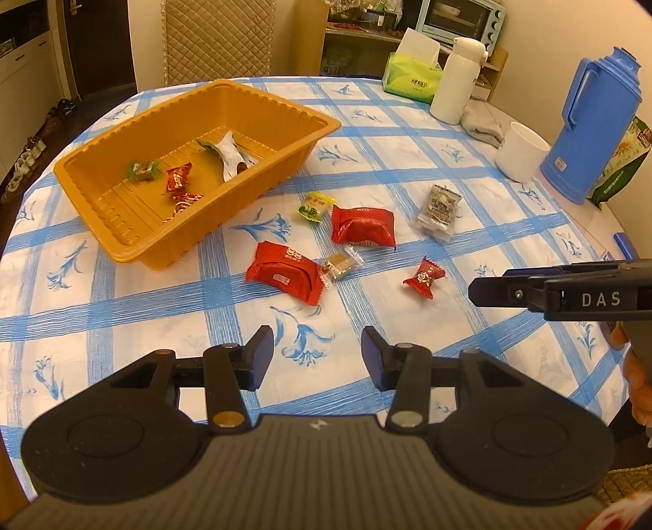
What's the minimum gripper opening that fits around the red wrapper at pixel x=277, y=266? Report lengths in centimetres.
3.4 centimetres.

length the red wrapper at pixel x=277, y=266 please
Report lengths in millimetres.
62 millimetres.

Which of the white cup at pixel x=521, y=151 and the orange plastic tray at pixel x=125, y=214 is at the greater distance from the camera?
The white cup.

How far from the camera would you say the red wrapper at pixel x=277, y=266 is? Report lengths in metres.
0.240 metres.

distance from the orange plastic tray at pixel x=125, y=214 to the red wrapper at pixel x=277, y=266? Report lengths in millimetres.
191 millimetres.

